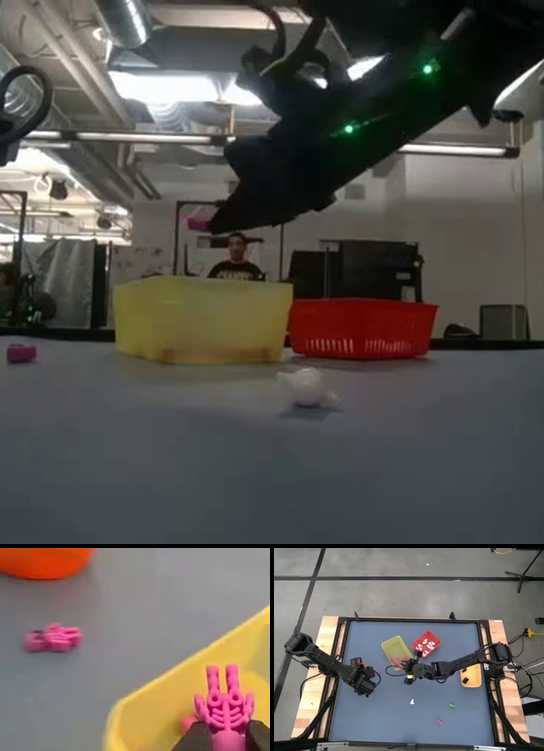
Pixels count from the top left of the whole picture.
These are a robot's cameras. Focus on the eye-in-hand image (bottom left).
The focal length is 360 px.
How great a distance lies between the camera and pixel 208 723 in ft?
0.336

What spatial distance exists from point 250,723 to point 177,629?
0.208m

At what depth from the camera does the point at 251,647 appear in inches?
10.47

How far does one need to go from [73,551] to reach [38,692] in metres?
0.115

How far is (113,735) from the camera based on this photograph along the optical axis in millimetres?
149

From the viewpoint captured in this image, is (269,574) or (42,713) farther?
(269,574)

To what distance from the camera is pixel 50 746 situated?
8.14 inches

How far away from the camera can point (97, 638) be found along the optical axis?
0.900 feet

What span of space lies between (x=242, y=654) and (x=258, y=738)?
7.11 inches

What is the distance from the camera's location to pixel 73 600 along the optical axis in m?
0.295

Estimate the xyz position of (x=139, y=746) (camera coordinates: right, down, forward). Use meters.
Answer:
(0.003, 0.056, 0.208)

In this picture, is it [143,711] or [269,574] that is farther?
[269,574]

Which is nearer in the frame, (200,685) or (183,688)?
(183,688)

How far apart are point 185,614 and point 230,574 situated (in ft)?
0.345

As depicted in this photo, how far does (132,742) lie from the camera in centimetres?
19.4

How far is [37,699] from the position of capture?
22.6cm

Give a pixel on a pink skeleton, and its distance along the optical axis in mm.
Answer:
(223, 711), 104 mm

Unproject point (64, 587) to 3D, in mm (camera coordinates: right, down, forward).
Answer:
(-54, -48, 303)
